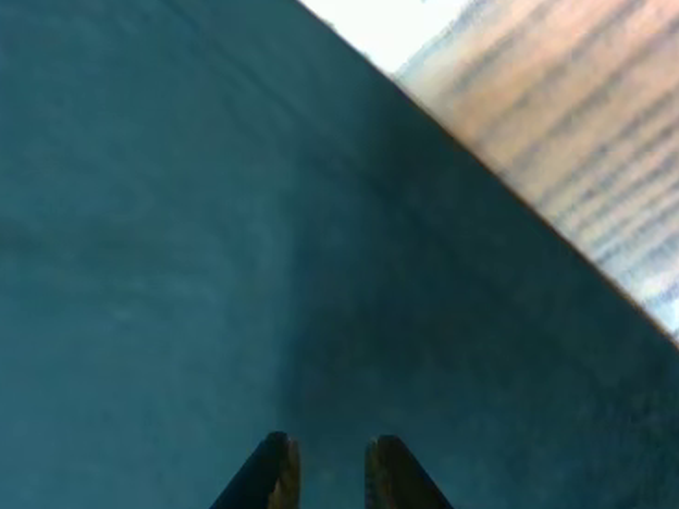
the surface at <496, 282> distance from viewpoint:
14 cm
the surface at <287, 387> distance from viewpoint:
16 cm
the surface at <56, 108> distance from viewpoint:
14 cm
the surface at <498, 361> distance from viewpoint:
15 cm
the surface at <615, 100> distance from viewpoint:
13 cm
